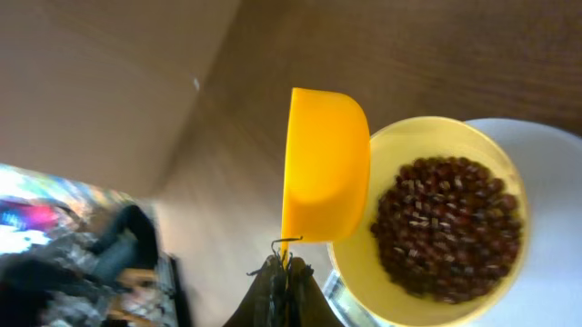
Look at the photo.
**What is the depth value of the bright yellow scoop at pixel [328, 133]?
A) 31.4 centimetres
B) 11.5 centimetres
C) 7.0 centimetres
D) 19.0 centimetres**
B)

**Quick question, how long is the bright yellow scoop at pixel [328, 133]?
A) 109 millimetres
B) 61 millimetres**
B)

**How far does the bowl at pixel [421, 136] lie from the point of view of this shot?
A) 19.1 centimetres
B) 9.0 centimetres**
A)

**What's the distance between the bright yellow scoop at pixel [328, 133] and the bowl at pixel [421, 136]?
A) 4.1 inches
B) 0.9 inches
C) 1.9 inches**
A)

